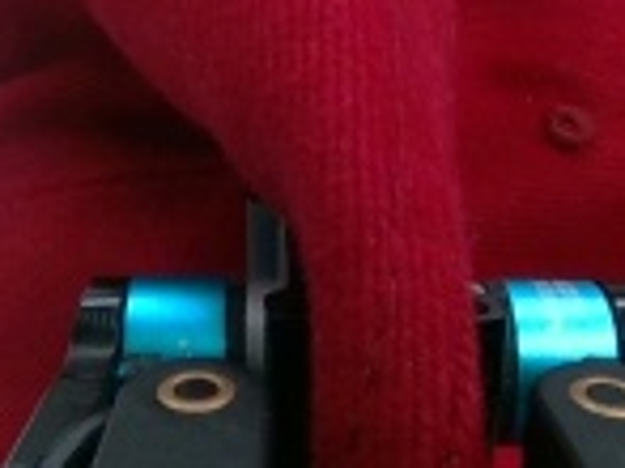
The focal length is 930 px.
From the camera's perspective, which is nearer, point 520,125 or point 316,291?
point 316,291

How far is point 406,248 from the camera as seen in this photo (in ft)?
0.253

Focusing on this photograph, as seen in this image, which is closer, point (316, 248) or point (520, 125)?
point (316, 248)

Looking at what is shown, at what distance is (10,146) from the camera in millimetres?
143

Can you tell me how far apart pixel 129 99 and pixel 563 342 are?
82 mm

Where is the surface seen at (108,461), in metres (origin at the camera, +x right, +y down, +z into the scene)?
(-0.015, 0.016, 0.066)

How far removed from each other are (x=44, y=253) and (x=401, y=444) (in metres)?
0.075

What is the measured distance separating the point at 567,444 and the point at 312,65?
1.47 inches

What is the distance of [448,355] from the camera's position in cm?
7.6

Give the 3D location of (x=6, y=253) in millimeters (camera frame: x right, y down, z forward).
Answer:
(-45, 3, 133)

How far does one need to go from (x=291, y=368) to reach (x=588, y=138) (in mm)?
63

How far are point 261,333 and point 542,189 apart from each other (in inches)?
2.27

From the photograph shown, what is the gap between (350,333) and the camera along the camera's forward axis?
0.251 ft

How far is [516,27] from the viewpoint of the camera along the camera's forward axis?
14.2 centimetres

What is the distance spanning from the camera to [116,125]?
0.142m

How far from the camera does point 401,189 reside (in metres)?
0.079

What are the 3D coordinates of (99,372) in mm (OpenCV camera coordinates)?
(-20, 13, 84)

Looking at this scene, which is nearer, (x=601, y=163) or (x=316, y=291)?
(x=316, y=291)

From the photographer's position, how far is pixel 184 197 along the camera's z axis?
0.440ft

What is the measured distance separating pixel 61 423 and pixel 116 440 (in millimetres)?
11

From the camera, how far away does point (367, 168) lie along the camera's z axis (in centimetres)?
7.8
